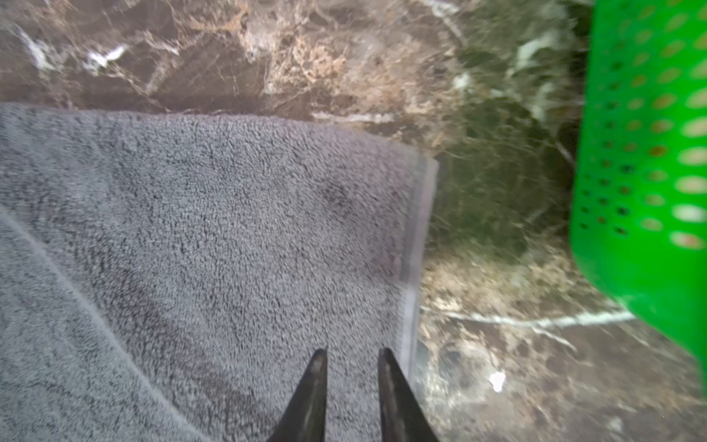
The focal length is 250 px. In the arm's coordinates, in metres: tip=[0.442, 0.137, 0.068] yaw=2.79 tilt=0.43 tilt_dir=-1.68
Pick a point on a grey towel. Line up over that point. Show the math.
Grey towel: at (210, 246)
Where the gripper would land: (358, 308)
Offset right in the picture ≈ -0.088 m
Offset up in the picture ≈ 0.035 m
Picture right, in the arm's axes = (cos(yaw), sin(yaw)) = (cos(2.79), sin(2.79)) = (-0.939, 0.344)
Picture up, in the arm's axes = (-sin(yaw), cos(yaw)) = (-0.344, -0.939)
Move = offset right * picture right + offset up * picture up = -0.088 * (-0.939, 0.344) + 0.035 * (-0.344, -0.939) = (0.071, -0.063) m
New position = tip + move = (0.442, 0.137) + (0.071, -0.063) = (0.513, 0.074) m
Distance to move = sqrt(0.071^2 + (-0.063)^2) = 0.095 m
Lined up to begin with (within 0.02 m)? 0.095 >= 0.02, so no
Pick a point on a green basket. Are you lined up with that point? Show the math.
Green basket: at (639, 209)
Where the gripper would land: (358, 308)
Offset right in the picture ≈ 0.101 m
Offset up in the picture ≈ 0.055 m
Picture right, in the arm's axes = (cos(yaw), sin(yaw)) = (cos(2.79), sin(2.79)) = (-0.939, 0.344)
Picture up, in the arm's axes = (-sin(yaw), cos(yaw)) = (-0.344, -0.939)
Move = offset right * picture right + offset up * picture up = 0.101 * (-0.939, 0.344) + 0.055 * (-0.344, -0.939) = (-0.114, -0.017) m
New position = tip + move = (0.442, 0.137) + (-0.114, -0.017) = (0.328, 0.120) m
Distance to move = sqrt((-0.114)^2 + (-0.017)^2) = 0.115 m
Lined up (within 0.02 m)? 0.115 >= 0.02, so no
